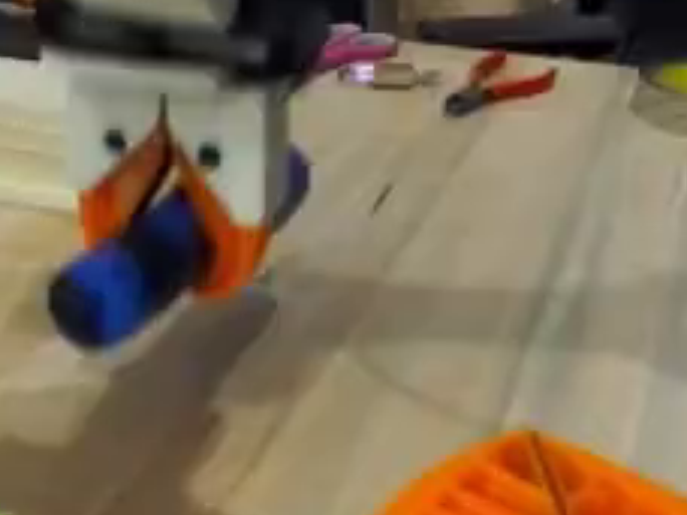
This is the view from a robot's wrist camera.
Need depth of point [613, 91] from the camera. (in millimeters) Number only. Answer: 894
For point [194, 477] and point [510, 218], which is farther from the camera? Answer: point [510, 218]
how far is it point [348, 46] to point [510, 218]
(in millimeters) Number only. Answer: 333
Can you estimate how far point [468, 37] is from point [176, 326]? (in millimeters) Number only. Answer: 846
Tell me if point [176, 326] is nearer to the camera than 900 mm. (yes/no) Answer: yes
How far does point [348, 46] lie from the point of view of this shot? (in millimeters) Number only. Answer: 961
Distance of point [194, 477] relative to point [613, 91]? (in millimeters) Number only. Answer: 567
